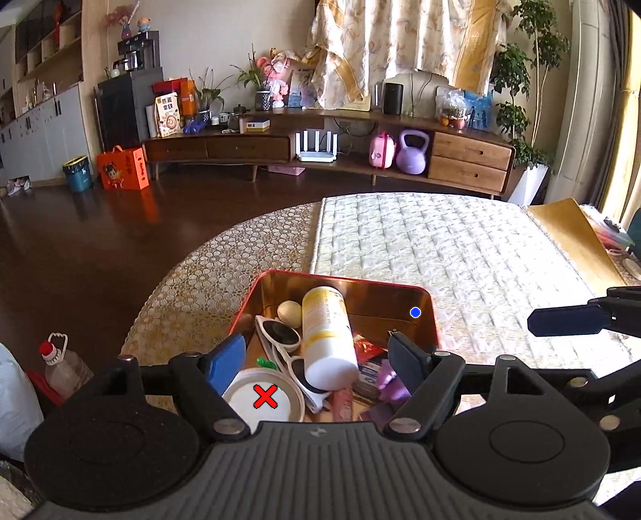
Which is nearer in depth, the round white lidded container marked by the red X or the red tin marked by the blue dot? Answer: the round white lidded container
